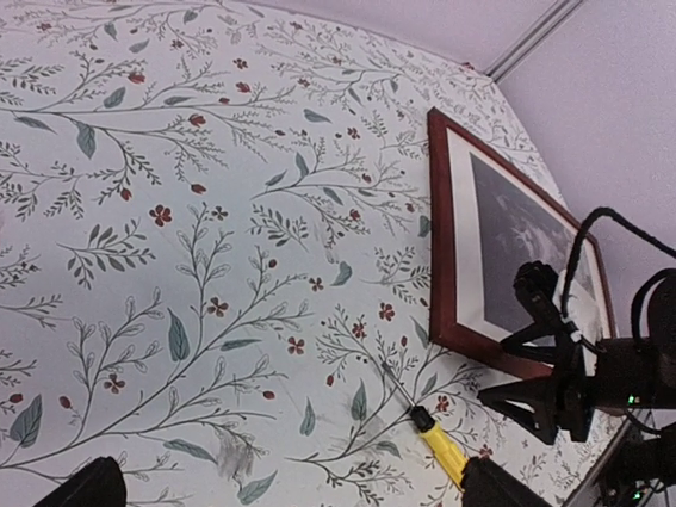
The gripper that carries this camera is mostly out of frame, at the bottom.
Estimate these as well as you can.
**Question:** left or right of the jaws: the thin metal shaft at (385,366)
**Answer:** Right.

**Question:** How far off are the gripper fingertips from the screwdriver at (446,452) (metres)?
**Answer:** 0.249 m.

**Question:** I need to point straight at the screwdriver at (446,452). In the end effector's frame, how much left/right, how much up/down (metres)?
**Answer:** 0.124 m right, then 0.163 m down.

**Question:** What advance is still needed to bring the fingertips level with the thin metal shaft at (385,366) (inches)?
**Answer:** 7.1 in.

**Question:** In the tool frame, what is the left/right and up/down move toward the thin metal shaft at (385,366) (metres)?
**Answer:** 0.071 m right, then 0.100 m down.

